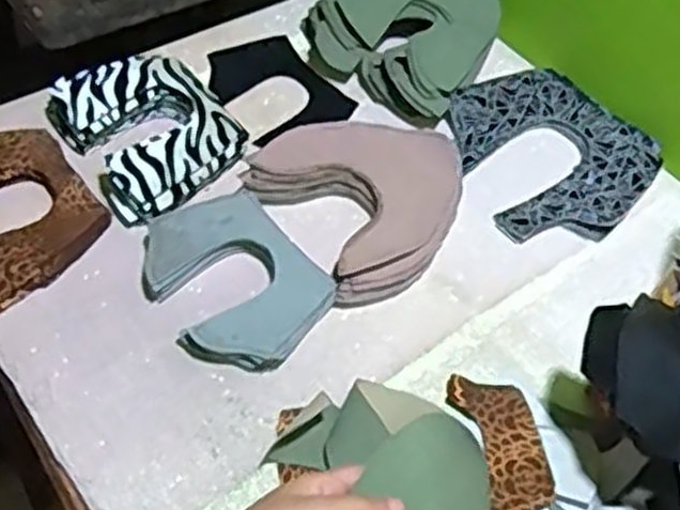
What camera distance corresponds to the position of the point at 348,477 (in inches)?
18.76

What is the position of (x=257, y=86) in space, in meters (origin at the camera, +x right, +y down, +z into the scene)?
(-0.084, -0.171, 0.838)

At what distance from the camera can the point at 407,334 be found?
683 mm

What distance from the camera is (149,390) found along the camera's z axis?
63.8 cm

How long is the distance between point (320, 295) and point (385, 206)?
10.2 centimetres

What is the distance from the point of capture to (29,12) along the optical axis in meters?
0.86

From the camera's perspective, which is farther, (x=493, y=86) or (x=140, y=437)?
(x=493, y=86)

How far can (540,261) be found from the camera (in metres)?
0.74

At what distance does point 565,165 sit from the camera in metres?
0.79

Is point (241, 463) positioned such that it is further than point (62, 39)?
No

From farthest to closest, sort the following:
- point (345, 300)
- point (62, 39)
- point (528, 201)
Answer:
point (62, 39) → point (528, 201) → point (345, 300)

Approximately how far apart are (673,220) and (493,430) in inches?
11.38

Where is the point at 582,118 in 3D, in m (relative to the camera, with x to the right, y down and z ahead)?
(0.236, -0.135, 0.824)

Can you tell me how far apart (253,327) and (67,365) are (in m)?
0.14

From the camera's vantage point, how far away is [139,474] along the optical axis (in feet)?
1.97

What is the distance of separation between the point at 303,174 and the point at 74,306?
22.1 cm

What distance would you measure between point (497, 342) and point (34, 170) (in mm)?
419

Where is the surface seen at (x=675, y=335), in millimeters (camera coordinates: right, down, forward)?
(211, 49, 550)

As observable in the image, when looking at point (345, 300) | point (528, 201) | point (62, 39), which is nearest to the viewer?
point (345, 300)

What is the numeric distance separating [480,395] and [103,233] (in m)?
0.33

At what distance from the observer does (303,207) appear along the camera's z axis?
73.7cm

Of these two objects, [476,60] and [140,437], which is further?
[476,60]

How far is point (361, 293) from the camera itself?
0.69 metres
